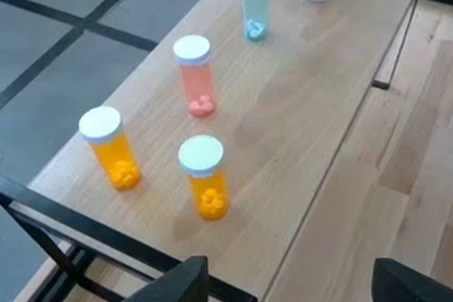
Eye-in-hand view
If the orange bottle at (101, 122)'s image x-coordinate (increasing rightward) were mistakenly reported using the white cap at (200, 152)'s, would the value be too small or too large?
too large
If the image is covered over from the bottom upward, is the orange bottle at (101, 122) hidden before the pink medicine bottle at (192, 47)?
yes
Suppose the image were accidentally flipped horizontally. Would the orange bottle at (101, 122) then show up to the right or left of the pink medicine bottle at (192, 47)?
right
